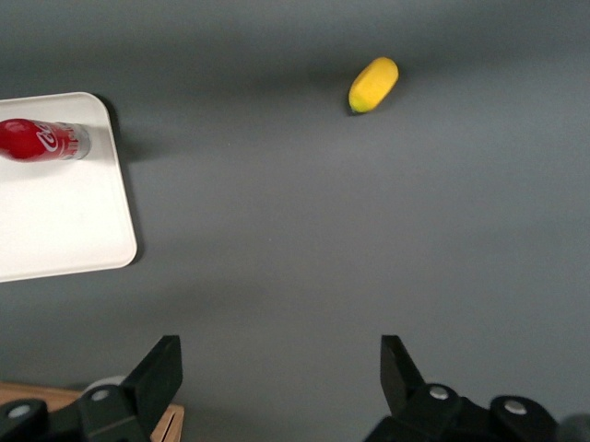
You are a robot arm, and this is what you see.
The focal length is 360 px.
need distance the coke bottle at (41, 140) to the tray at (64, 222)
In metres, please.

Somewhere around 0.172 metres.

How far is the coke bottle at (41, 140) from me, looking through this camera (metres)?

Its depth is about 0.419 metres.

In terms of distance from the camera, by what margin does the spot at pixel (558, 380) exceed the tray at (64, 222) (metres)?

About 0.119 metres.

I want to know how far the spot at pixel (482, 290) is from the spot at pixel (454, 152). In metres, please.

It comes to 0.249 metres.

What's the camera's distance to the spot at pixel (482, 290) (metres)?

Estimated at 0.618 metres.

